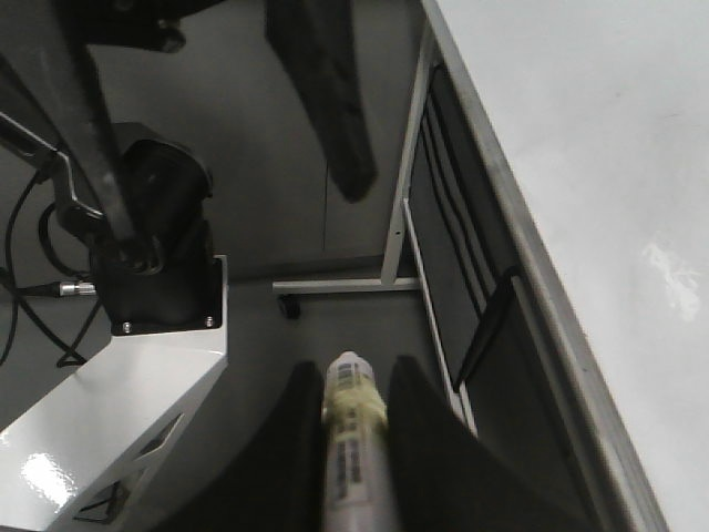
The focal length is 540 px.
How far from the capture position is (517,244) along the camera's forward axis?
45.7cm

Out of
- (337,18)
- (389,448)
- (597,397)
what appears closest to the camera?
(389,448)

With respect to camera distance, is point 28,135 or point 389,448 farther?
point 28,135

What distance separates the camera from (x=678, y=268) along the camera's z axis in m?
0.36

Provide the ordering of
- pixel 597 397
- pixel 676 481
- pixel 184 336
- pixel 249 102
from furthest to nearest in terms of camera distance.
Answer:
1. pixel 249 102
2. pixel 184 336
3. pixel 597 397
4. pixel 676 481

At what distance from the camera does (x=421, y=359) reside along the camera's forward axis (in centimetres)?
128.3

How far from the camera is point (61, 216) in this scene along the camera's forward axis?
0.37 metres

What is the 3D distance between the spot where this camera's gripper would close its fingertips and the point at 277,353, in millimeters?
1204

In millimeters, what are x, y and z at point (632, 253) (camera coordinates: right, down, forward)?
(191, -1, 384)

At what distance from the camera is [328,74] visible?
13.5cm

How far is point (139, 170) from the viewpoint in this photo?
0.37 meters

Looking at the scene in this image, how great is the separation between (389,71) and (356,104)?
791 millimetres

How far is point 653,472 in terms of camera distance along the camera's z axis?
0.32 meters

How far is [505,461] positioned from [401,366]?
0.60 m

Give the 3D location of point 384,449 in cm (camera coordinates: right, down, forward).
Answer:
(0.4, 3.1, 8.7)

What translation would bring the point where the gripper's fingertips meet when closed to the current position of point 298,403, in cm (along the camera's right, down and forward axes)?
(-1.1, -0.6, -2.4)

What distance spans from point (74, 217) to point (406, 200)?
2.483 feet

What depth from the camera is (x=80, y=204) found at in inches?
14.24

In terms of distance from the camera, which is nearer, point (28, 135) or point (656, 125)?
point (28, 135)

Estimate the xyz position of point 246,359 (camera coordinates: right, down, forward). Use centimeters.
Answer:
(-26.5, 24.8, 127.8)

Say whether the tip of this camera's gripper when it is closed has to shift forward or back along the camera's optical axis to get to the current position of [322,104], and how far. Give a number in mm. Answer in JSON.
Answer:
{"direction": "forward", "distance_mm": 20}

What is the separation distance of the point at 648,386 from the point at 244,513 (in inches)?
13.43

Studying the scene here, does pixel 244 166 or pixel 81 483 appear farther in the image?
pixel 244 166

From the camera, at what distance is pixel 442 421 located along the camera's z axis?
8.7 cm

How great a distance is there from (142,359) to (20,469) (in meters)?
0.11

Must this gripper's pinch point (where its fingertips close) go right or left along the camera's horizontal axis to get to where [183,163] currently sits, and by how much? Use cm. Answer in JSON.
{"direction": "left", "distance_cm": 12.8}

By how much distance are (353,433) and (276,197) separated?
106.3 centimetres
